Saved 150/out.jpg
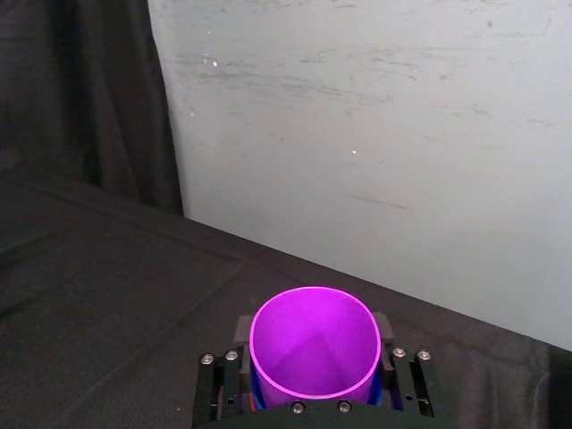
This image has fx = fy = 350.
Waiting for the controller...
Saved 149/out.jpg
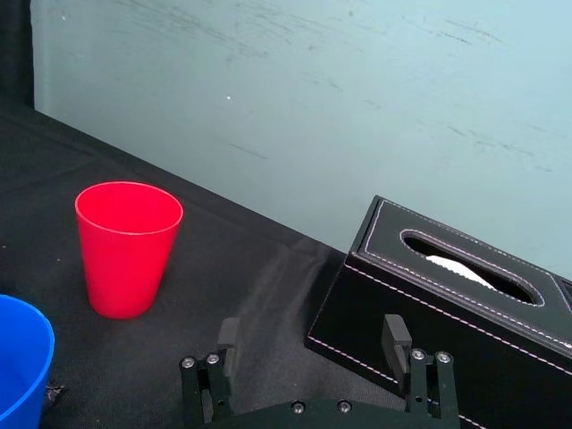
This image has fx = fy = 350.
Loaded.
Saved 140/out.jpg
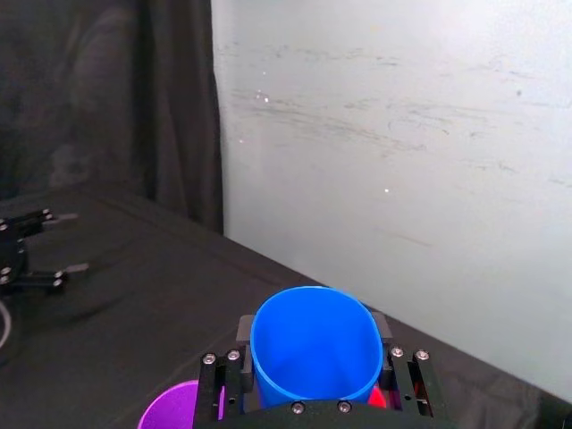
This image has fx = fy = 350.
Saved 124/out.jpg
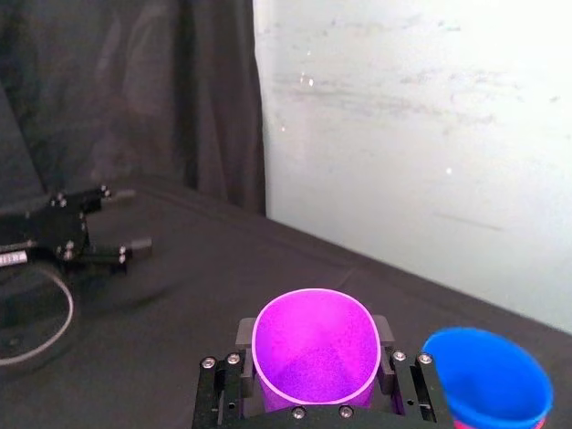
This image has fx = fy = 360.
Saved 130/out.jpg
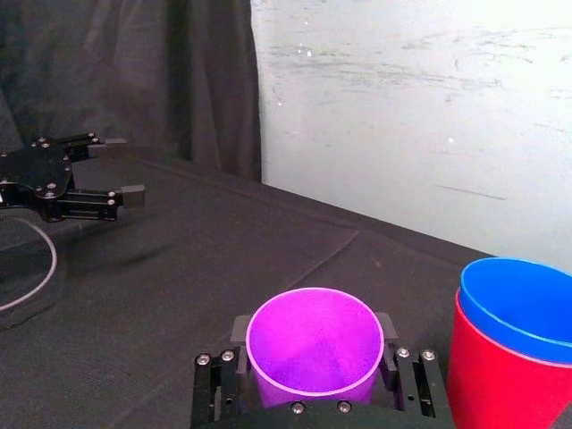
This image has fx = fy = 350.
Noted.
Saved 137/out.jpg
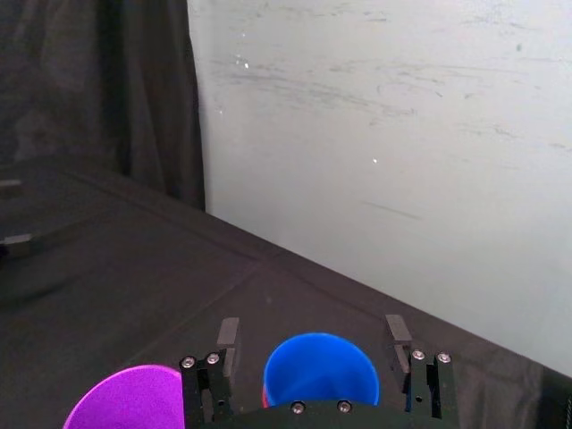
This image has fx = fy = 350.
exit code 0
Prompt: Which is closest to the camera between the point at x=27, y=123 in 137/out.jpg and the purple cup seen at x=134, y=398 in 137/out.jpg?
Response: purple cup seen at x=134, y=398 in 137/out.jpg

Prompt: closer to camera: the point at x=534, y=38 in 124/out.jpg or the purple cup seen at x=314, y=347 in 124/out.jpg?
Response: purple cup seen at x=314, y=347 in 124/out.jpg

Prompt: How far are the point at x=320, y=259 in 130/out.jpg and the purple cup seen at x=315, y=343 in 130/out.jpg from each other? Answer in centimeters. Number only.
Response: 17.8

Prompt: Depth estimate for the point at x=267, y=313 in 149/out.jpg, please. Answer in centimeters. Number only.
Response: 29.8

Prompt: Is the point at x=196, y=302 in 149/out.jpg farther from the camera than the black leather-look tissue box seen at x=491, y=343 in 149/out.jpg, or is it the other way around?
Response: point at x=196, y=302 in 149/out.jpg

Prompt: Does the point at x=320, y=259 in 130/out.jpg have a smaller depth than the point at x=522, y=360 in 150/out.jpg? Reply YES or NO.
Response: NO

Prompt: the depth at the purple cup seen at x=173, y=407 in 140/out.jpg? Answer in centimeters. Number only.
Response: 25.1

